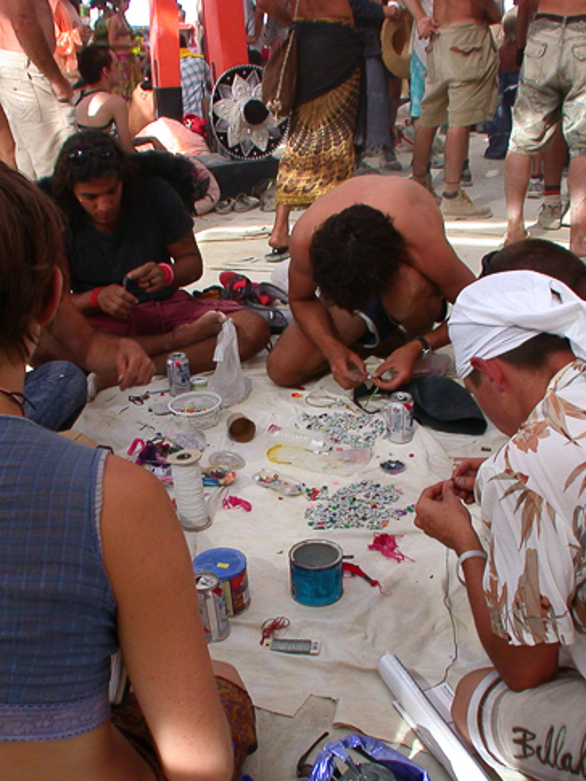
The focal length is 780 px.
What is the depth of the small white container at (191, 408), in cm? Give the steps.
Endpoints: (169, 409), (221, 409)
Physical span ≈ 25.3 cm
Span in pixels = 221 - 169 = 52 px
Depth = focal length · physical span / span in pixels = 780 · 25.3 / 52 = 379.5 cm
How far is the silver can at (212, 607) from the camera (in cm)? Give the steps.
Endpoints: (206, 572), (220, 641)
Physical span ≈ 21.6 cm
Span in pixels = √((220 - 206)² + (641 - 572)²) = 70 px
Depth = focal length · physical span / span in pixels = 780 · 21.6 / 70 = 240.7 cm
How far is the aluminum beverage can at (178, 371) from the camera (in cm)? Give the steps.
Endpoints: (175, 352), (180, 394)
Physical span ≈ 21.8 cm
Span in pixels = √((180 - 175)² + (394 - 352)²) = 42 px
Depth = focal length · physical span / span in pixels = 780 · 21.8 / 42 = 404.9 cm
